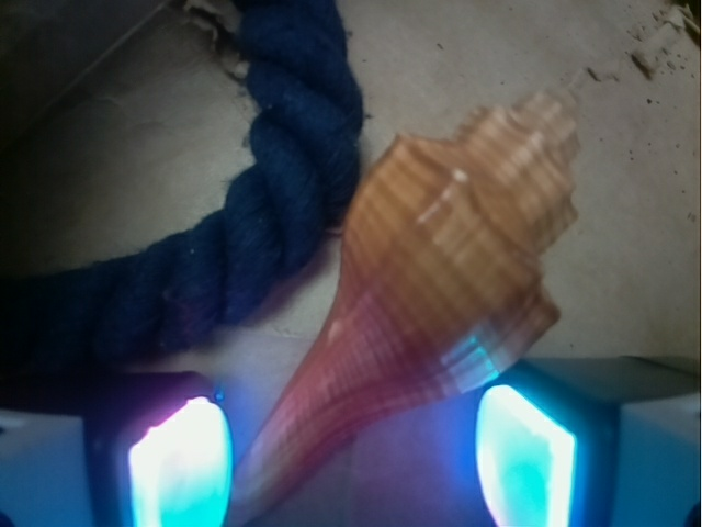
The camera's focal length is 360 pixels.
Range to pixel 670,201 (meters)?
Roughly 0.072m
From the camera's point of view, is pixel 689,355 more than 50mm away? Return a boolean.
True
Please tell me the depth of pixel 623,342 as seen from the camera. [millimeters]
Roughly 70mm
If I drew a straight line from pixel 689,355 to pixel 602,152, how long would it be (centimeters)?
Roughly 4.7cm
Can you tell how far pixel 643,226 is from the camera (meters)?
Roughly 0.072m
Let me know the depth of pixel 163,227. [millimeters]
Roughly 76mm
